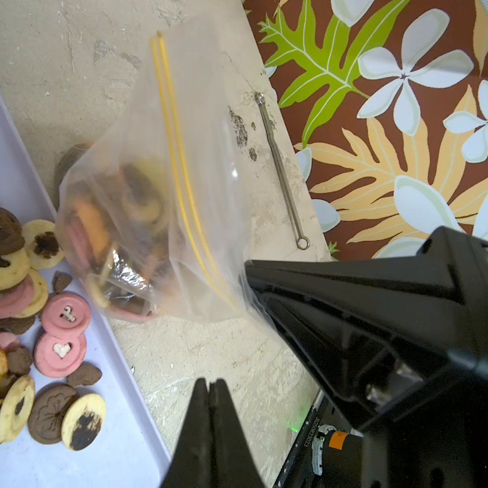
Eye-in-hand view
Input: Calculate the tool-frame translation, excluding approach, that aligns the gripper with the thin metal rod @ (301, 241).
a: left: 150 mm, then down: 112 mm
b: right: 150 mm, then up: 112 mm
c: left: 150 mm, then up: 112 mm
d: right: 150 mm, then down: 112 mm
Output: d
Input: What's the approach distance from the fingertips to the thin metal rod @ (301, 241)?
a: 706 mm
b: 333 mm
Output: b
